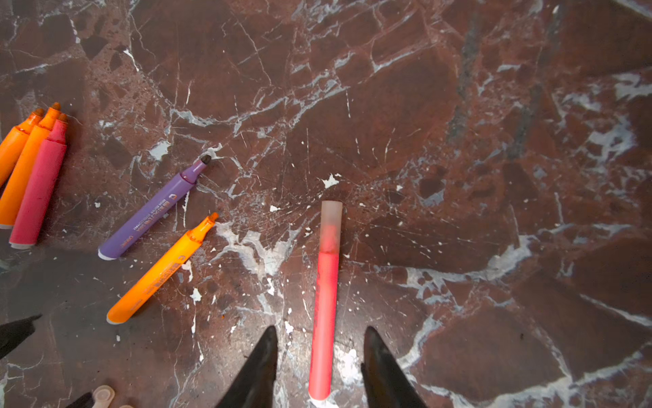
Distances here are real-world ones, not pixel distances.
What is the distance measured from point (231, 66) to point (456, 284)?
24.3cm

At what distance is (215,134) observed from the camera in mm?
199

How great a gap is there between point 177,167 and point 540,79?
0.288 m

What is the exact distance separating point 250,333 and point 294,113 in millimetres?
169

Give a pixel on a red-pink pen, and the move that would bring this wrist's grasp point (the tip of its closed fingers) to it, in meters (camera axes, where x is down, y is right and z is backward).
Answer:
(325, 310), offset (0.019, 0.007, -0.068)

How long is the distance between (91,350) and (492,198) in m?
0.351

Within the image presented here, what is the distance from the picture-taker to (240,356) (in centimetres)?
18.2

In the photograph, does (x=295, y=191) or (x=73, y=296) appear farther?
(x=73, y=296)

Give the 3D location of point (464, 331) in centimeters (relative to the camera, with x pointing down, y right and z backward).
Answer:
(8.1, 10.2, -15.8)

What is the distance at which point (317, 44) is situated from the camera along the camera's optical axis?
0.189 metres

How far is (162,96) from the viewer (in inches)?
8.27

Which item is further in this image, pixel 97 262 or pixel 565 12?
pixel 97 262

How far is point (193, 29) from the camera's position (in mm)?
210

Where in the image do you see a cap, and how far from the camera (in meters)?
[331, 220], 0.167 meters

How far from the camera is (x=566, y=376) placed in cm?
14.7

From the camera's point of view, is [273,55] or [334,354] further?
[273,55]

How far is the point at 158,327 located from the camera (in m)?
0.195

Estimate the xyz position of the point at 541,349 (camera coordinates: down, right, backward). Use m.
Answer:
(0.088, 0.148, -0.150)

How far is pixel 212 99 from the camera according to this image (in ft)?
0.661
